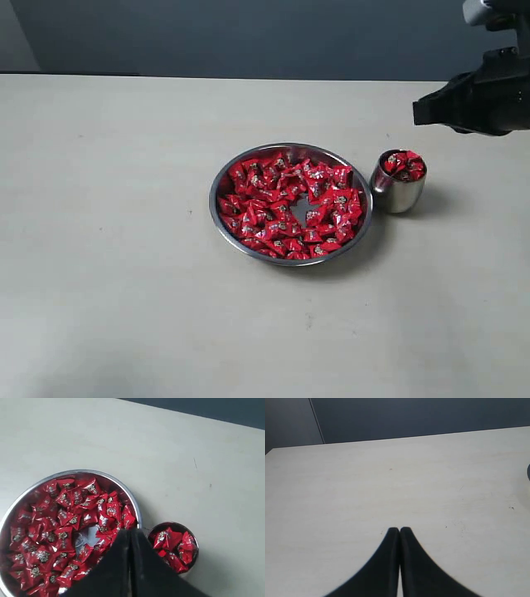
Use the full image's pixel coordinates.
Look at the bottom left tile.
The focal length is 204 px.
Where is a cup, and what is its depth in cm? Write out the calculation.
Pixel: (196, 544)
Endpoints: (157, 525), (194, 563)
Span in the image = √((194 - 157)² + (563 - 525)²) = 53 px
Actual span ≈ 6.3 cm
Distance from the camera = focal length × actual span / span in the image = 204 × 6.3 / 53 = 24.2 cm
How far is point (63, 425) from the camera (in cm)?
50.9
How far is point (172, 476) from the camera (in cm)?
40.1
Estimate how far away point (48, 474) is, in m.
0.432
